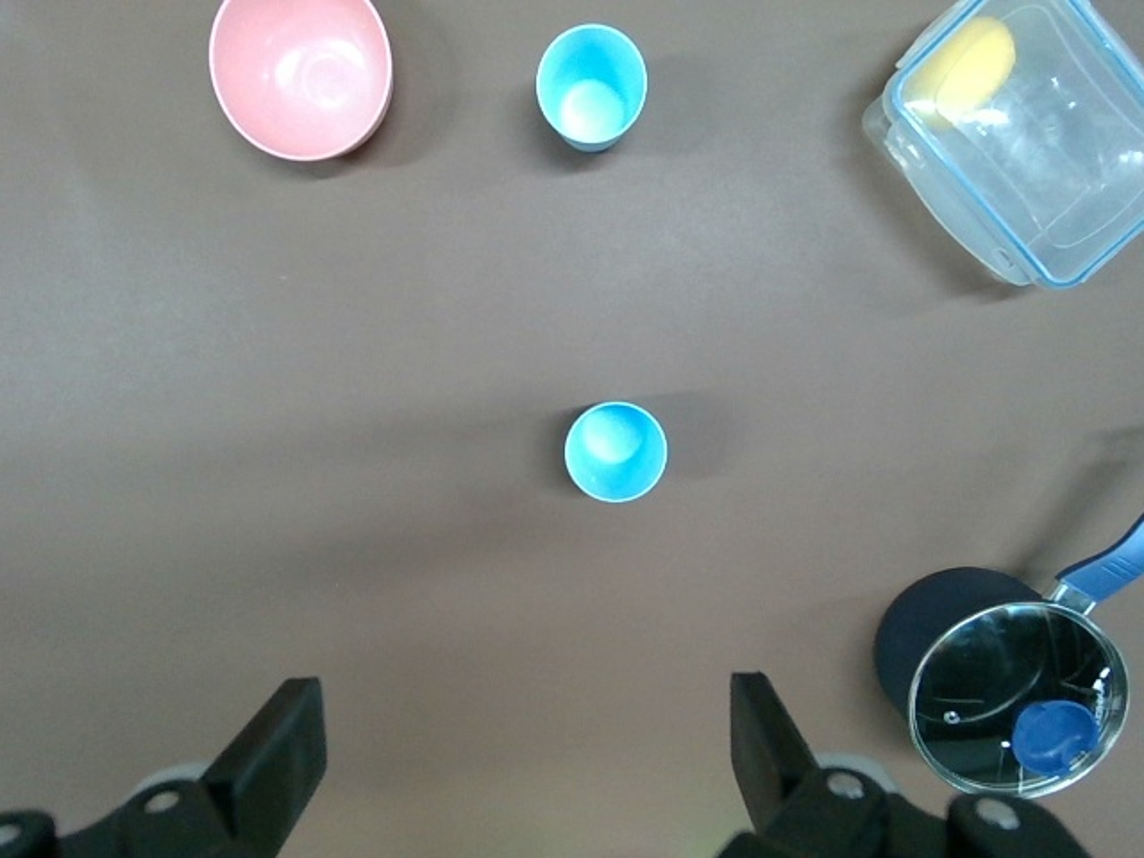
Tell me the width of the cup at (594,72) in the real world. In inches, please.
Roughly 3.1 in.
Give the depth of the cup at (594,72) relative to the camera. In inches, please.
Roughly 20.4 in.
